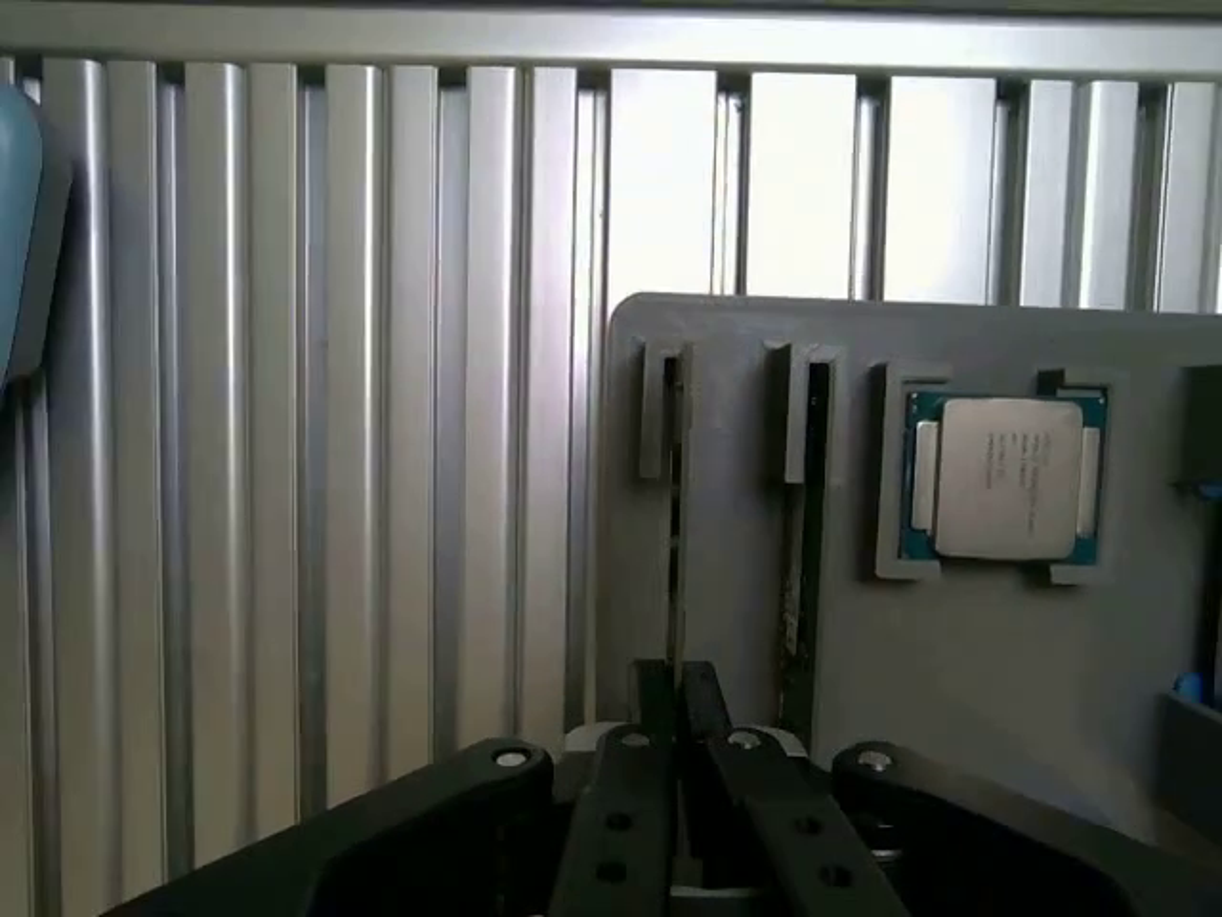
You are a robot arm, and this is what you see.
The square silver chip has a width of 38 millimeters.
